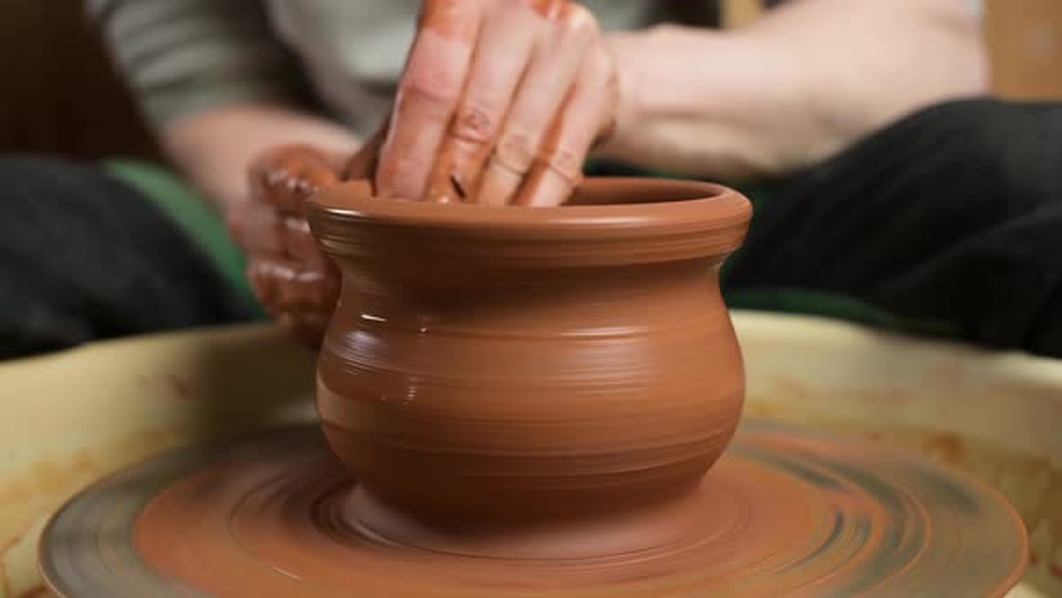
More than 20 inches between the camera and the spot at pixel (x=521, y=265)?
yep
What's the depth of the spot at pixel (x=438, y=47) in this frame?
around 29.0 inches
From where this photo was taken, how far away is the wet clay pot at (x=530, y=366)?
around 26.3 inches
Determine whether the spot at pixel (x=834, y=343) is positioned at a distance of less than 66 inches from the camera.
yep
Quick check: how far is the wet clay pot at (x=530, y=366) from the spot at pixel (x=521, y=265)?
around 1.5 inches
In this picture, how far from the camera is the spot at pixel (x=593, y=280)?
around 26.4 inches
